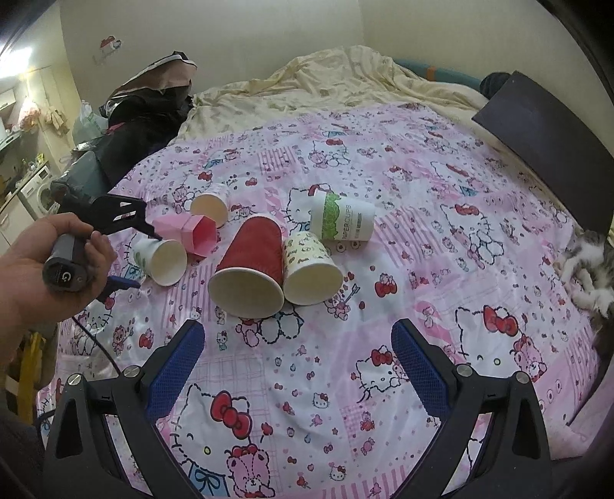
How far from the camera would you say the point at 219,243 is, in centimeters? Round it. 38 centimeters.
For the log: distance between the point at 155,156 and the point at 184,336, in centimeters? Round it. 69 centimeters.
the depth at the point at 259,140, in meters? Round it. 0.62 meters.
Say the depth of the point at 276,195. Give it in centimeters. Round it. 43 centimeters.
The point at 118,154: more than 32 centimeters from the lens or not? Yes.
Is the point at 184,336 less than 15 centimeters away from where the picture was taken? Yes.
